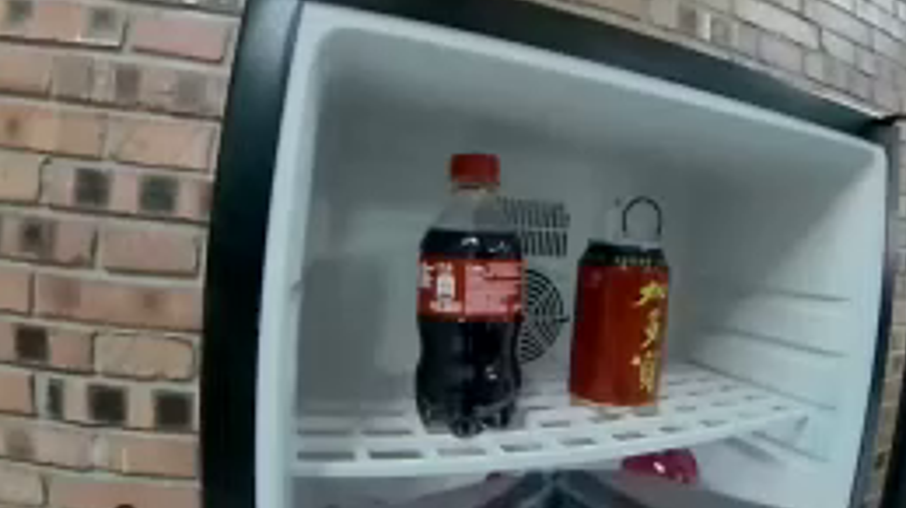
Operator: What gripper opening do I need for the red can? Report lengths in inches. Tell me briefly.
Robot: Close to 2.5 in.
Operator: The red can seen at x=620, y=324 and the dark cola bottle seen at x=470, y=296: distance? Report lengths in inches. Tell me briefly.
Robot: Around 4.4 in.
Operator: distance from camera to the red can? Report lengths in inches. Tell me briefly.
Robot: Roughly 13.2 in from the viewpoint.
